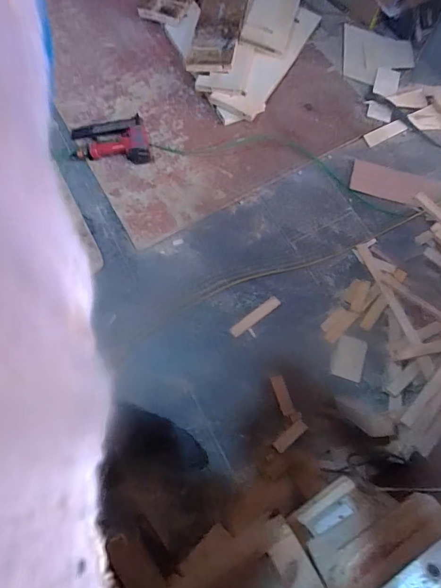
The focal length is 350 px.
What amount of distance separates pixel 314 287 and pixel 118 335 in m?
0.743

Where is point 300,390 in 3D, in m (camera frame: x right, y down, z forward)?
(0.271, 0.329, 1.177)

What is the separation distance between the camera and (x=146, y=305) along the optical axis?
4.194ft

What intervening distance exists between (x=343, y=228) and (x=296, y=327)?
45.5 centimetres

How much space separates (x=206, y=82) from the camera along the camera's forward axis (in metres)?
1.459

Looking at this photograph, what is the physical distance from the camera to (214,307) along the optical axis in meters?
1.273

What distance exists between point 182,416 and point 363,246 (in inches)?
36.59

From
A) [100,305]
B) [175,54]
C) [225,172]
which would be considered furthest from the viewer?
[175,54]

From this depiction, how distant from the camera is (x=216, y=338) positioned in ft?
4.093

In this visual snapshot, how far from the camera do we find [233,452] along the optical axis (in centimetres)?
114.2

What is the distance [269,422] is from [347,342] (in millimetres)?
394

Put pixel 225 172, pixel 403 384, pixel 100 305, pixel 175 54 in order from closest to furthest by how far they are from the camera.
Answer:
pixel 403 384 < pixel 100 305 < pixel 225 172 < pixel 175 54

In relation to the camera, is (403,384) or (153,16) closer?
(403,384)

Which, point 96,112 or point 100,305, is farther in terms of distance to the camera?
point 96,112

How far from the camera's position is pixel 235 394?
120.6 centimetres

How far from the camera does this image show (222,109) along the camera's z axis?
57.79 inches

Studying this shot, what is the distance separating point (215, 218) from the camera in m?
1.375

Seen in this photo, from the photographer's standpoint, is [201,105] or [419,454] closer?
[419,454]

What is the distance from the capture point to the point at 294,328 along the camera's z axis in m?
1.253

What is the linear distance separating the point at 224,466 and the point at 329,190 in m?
1.120

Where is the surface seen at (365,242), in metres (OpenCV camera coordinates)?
(0.566, -0.200, 1.346)

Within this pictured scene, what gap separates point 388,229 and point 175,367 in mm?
976

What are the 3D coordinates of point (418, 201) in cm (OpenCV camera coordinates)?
(75.9, -35.4, 132.2)
